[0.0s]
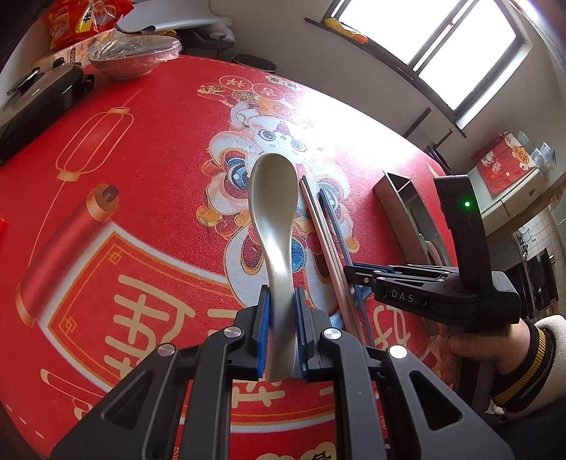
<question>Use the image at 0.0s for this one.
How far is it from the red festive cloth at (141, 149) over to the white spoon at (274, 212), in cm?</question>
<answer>Approx. 20.4 centimetres</answer>
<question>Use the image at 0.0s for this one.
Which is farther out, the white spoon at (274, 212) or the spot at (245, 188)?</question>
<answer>The spot at (245, 188)</answer>
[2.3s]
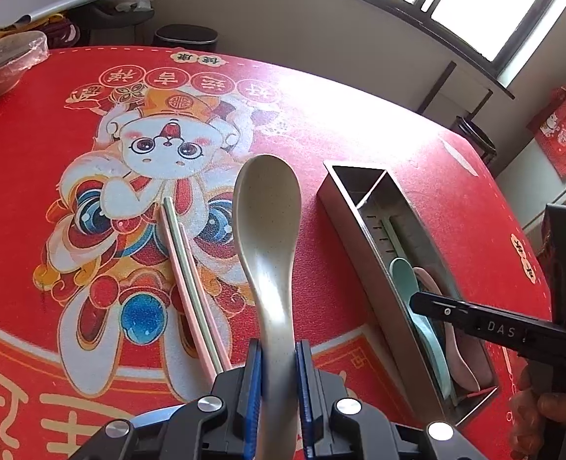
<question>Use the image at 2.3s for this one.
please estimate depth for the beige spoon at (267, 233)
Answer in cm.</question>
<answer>Approx. 13.7 centimetres</answer>
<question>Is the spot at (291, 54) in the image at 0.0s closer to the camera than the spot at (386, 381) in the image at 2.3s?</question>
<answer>No</answer>
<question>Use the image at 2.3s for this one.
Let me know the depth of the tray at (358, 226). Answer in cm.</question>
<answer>Approx. 27.0 centimetres</answer>
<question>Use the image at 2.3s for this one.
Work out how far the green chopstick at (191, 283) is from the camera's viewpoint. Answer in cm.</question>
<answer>Approx. 21.6 centimetres</answer>
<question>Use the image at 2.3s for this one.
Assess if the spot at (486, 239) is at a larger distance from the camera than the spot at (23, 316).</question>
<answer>Yes</answer>
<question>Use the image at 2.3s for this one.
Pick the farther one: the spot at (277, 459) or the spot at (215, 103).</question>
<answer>The spot at (215, 103)</answer>
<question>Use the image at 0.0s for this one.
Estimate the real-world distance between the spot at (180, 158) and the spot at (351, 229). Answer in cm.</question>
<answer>Approx. 23.3 centimetres</answer>
